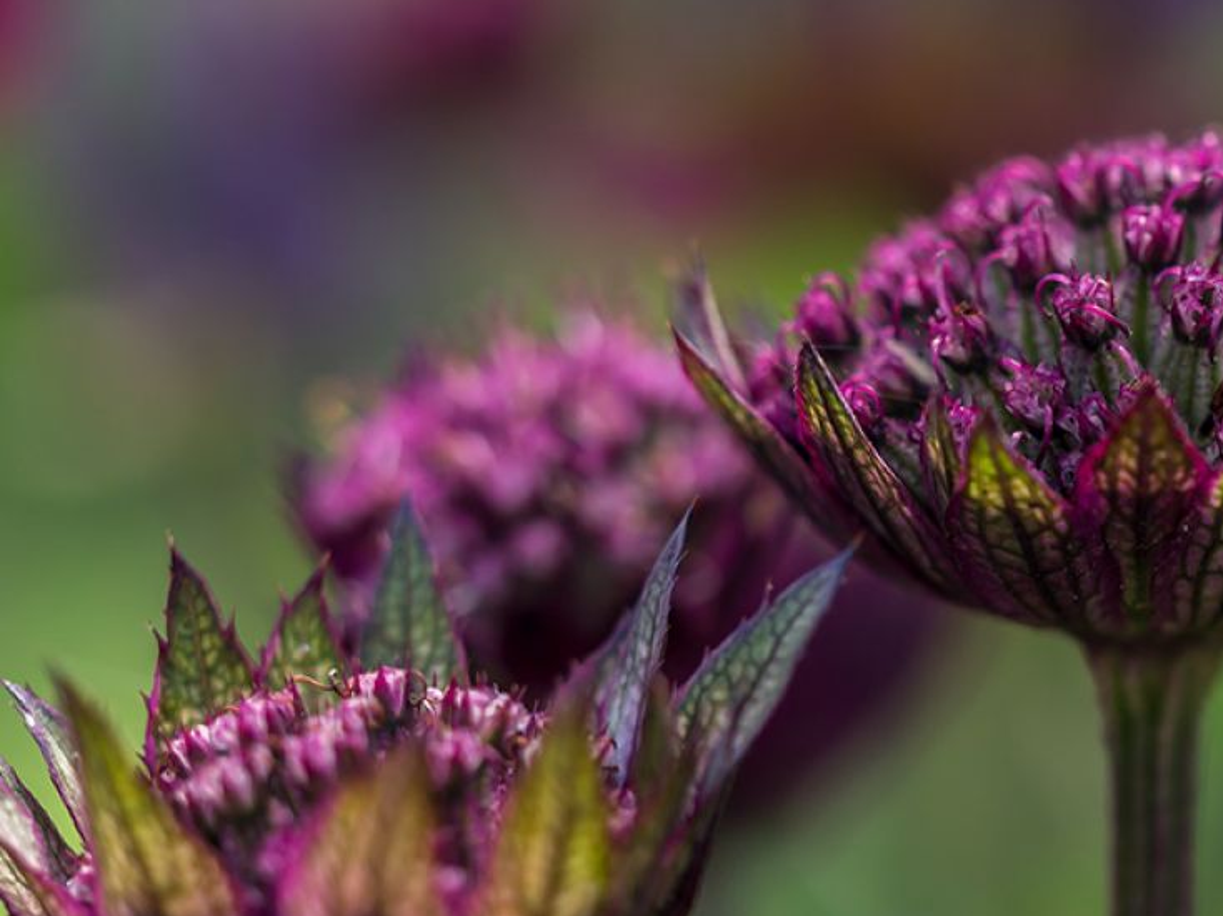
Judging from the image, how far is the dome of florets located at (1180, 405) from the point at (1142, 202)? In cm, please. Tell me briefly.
Approximately 0.8 centimeters.
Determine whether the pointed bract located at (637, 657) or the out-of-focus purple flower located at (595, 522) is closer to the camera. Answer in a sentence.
The nearer one is the pointed bract.
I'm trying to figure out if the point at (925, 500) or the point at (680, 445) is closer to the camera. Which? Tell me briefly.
the point at (925, 500)
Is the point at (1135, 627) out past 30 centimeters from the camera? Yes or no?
no
